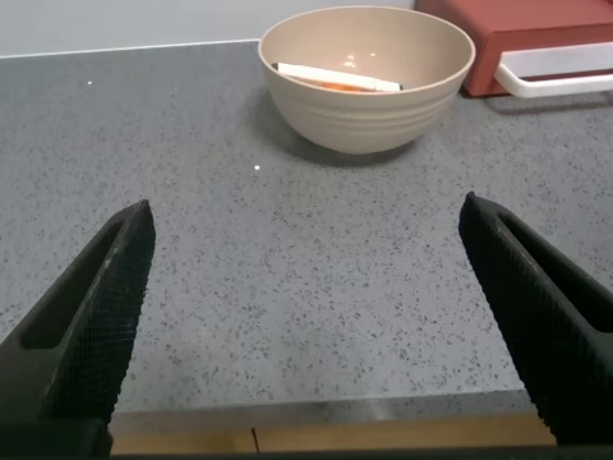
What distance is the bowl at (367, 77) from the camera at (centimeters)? 47.0 cm
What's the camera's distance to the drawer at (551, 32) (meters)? 0.456 m
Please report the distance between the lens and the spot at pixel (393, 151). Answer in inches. 17.0 in
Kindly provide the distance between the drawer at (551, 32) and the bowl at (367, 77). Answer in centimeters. 19.6 cm
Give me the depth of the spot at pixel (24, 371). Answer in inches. 2.5 in
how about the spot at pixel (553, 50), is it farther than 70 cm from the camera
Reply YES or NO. NO
